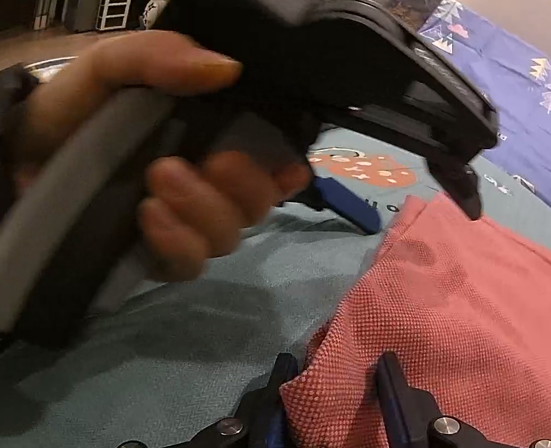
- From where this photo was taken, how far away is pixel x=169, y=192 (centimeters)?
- It's 9.1 cm away.
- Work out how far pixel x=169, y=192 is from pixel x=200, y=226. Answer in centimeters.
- approx 1.5 cm
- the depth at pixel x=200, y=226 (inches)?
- The depth is 3.9 in.
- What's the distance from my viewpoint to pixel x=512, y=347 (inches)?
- 4.4 in or so.
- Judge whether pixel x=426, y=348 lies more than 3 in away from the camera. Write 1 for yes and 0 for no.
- 1
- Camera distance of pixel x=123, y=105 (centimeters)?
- It's roughly 8.1 cm from the lens.
